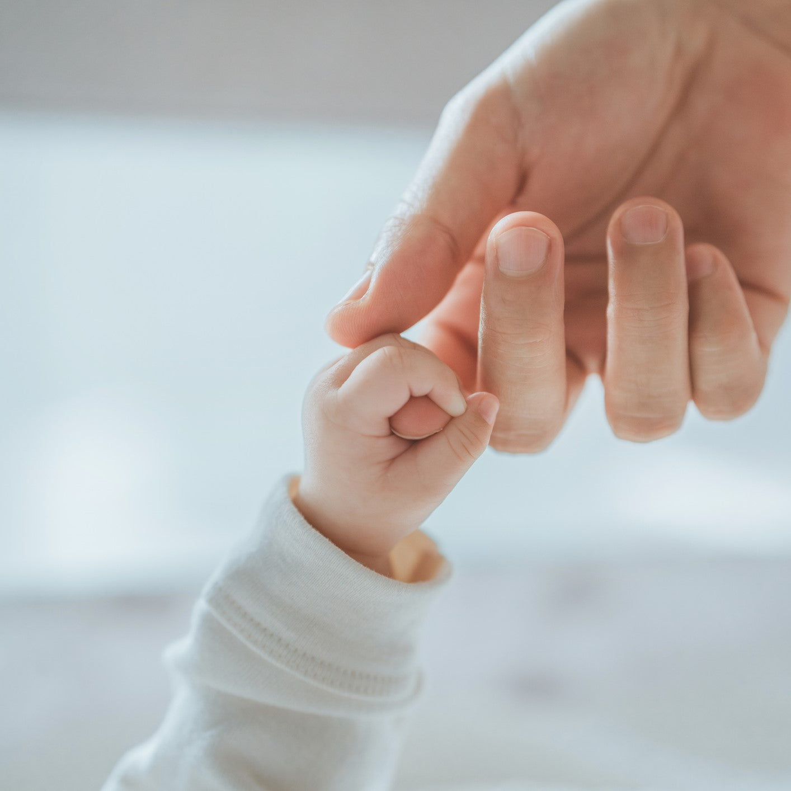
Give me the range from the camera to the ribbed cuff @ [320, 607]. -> 28.4cm from the camera.
